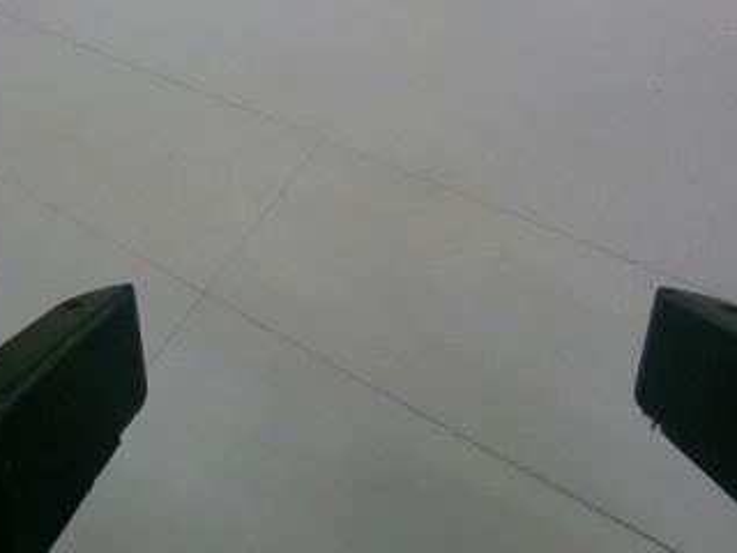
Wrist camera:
> Now determine: pixel 54,452 or pixel 609,503, which is farther from the camera?
pixel 609,503
> Determine whether pixel 722,229 or pixel 169,457 is closer to the camera.
pixel 169,457
> How far away from the viewer does pixel 10,501 sit in millimeters?
57 millimetres
> Camera-to-pixel 629,293 range in millimeters?
196 millimetres
> Let me know whether pixel 445,51 is farther from the camera than 600 millimetres.
no
> Pixel 54,452 from pixel 609,503, distance in millimeters?
163 millimetres
